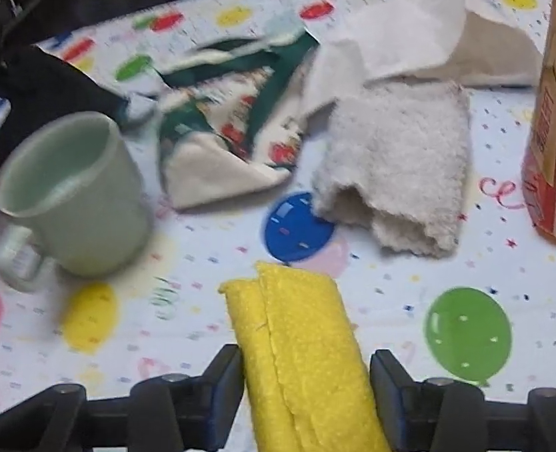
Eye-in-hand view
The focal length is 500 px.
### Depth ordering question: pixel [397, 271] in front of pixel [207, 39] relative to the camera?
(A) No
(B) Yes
B

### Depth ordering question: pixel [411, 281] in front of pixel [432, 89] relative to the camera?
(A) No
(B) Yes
B

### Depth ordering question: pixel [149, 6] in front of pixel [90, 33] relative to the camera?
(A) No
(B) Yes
A

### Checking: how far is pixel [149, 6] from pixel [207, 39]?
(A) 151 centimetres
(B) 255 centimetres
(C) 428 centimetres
B

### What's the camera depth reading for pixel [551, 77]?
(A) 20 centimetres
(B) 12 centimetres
A

